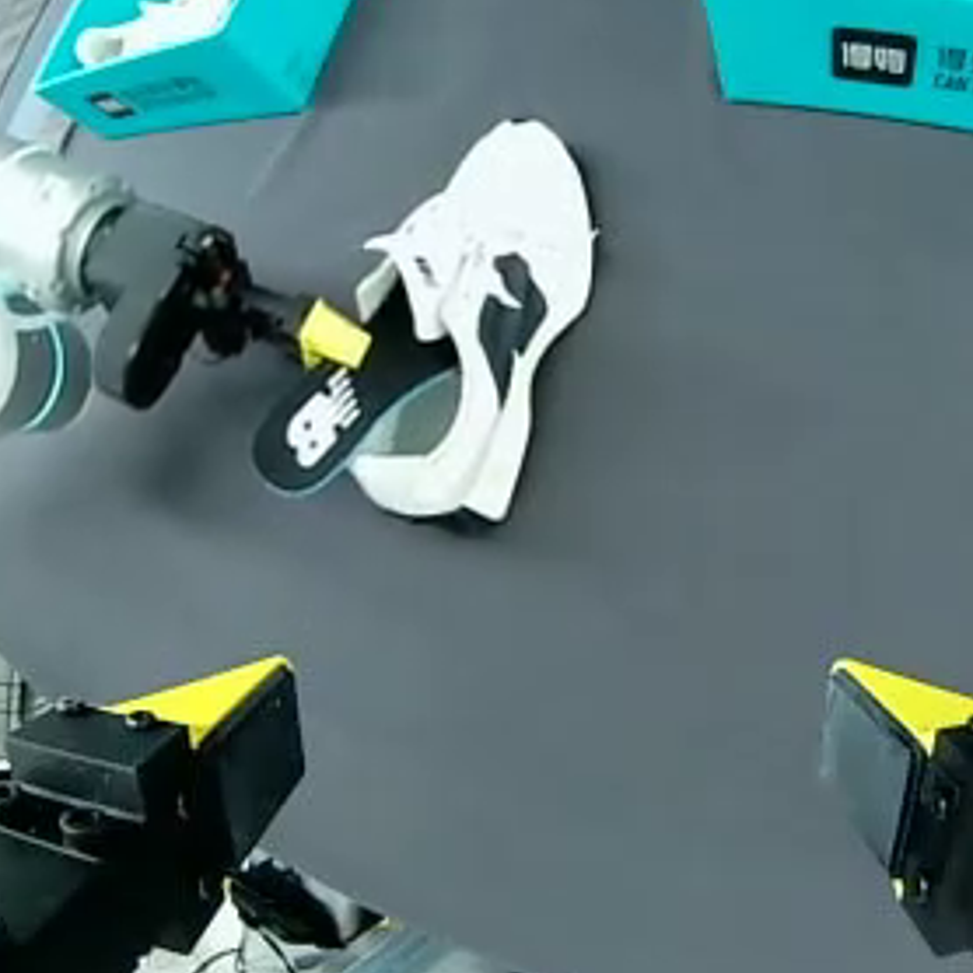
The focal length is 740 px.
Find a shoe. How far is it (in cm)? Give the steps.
Location: (491, 264)
Edges: (366, 279), (549, 349)
Span in pixels = sqrt((549 - 366)**2 + (349 - 279)**2) = 196 px
Physical span ~ 12.8 cm
Depth = focal length * physical span / span in pixels = 740 * 12.8 / 196 = 48.3 cm
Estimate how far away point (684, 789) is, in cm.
41.8
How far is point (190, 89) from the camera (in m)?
0.622
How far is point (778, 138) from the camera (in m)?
0.491
